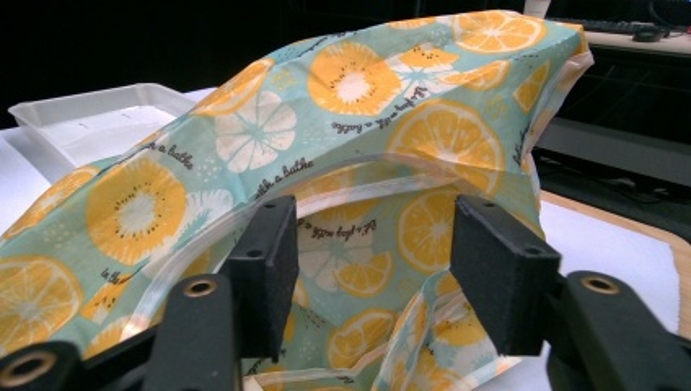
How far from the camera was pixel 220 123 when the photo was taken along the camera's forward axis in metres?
0.172

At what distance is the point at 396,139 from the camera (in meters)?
0.165

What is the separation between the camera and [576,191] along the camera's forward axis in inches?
69.56

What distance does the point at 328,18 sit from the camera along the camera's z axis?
1358 millimetres

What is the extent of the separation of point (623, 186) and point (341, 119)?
7.189 ft

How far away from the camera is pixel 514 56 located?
177 mm

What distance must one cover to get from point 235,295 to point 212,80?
1553mm

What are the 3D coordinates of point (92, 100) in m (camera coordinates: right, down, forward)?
(-0.411, -0.155, 0.571)

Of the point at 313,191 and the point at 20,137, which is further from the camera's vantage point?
the point at 20,137

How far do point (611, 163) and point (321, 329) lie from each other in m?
1.732

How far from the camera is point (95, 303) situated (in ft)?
0.508

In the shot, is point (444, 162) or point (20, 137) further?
point (20, 137)

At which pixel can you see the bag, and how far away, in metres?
(343, 123), 0.165 metres

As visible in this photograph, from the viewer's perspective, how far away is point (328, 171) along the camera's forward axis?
0.527ft

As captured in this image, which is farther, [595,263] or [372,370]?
[595,263]

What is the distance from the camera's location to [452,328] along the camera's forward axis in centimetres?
23.0

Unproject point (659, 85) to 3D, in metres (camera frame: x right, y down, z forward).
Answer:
(1.370, -0.479, 1.534)

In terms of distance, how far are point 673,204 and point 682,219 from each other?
5.39 inches
